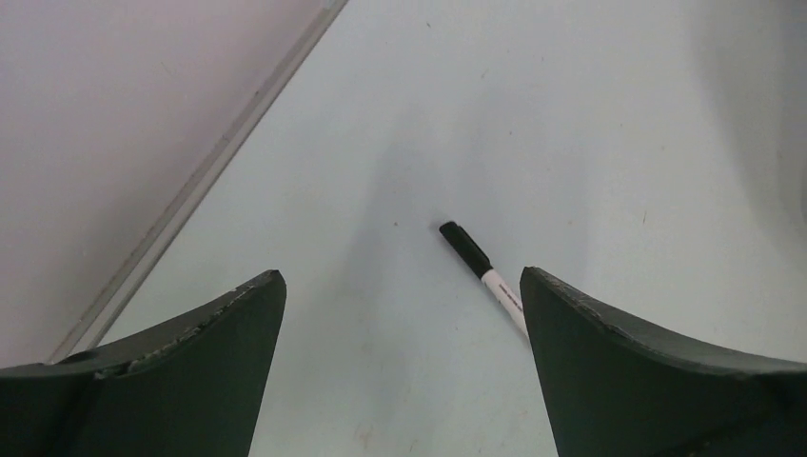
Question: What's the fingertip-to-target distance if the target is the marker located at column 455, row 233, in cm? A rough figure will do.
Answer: 12 cm.

